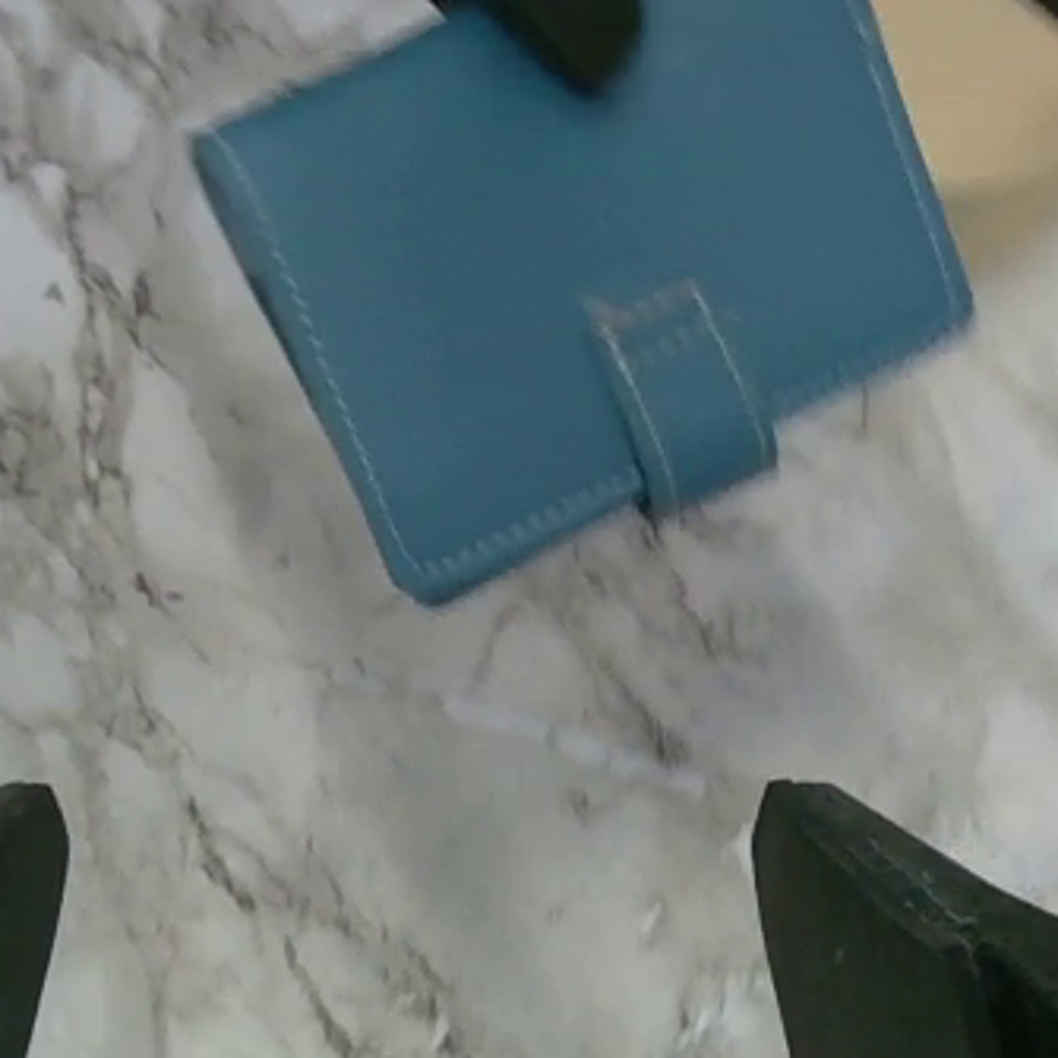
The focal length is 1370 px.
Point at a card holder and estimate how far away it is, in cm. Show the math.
Pixel: (570, 276)
Endpoints: (298, 372), (907, 126)
Apparent span = sqrt((907 - 298)^2 + (372 - 126)^2) = 657 px
Physical span: about 10.1 cm
Distance = focal length * physical span / apparent span = 1370 * 10.1 / 657 = 21.1 cm
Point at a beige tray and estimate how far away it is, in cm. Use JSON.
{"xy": [1009, 86], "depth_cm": 36.4}
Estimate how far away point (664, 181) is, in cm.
20.4
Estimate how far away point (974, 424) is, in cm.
33.3
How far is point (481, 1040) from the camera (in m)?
0.29
